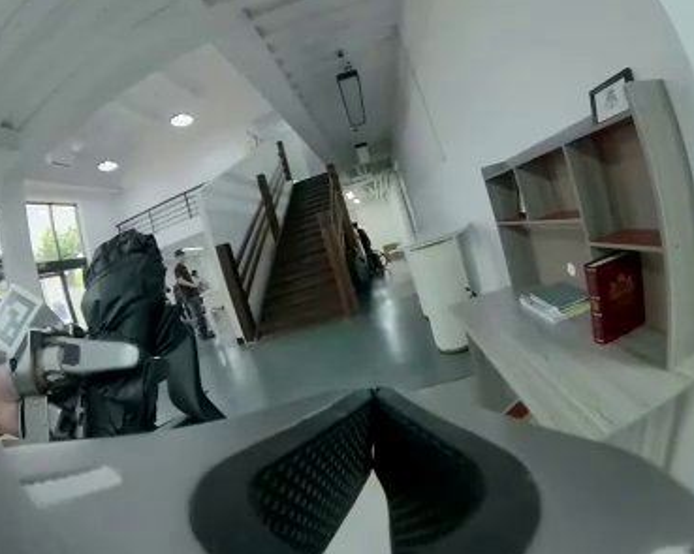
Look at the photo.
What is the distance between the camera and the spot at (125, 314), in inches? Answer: 10.6
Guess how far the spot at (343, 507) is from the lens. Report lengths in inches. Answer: 3.5
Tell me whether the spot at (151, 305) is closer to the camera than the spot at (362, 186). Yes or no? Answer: yes
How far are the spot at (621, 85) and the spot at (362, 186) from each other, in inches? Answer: 191.9
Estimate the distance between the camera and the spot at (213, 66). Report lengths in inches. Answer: 149.8
